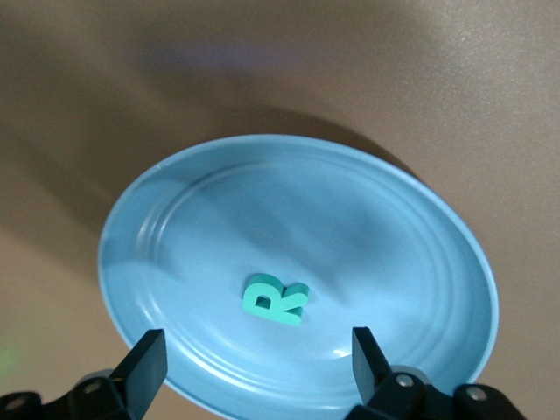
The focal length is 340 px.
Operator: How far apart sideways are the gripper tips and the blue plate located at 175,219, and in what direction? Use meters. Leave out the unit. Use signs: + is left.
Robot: +0.043
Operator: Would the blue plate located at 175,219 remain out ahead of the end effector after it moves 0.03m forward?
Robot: Nope
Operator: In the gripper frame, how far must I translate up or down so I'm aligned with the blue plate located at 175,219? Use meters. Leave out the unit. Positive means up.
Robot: +0.055
